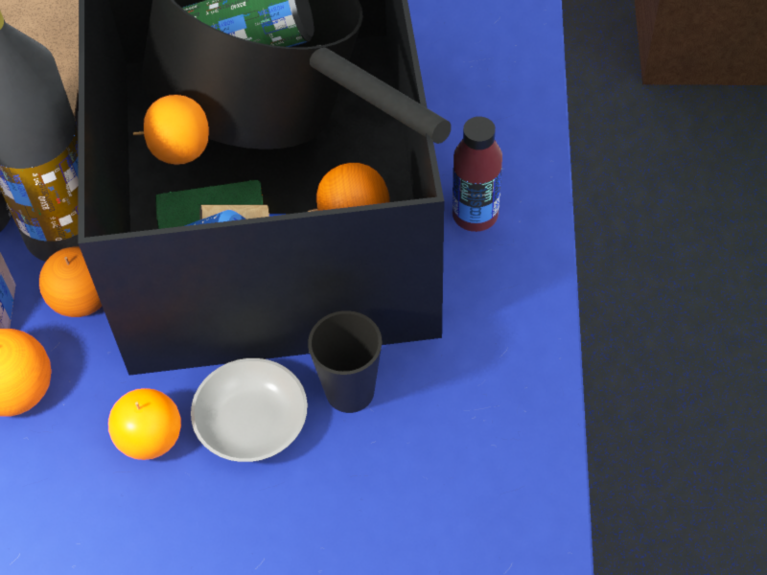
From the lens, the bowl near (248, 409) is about four feet away.
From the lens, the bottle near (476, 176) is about four feet away.
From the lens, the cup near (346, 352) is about four feet away.
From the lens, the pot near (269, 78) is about four feet away.
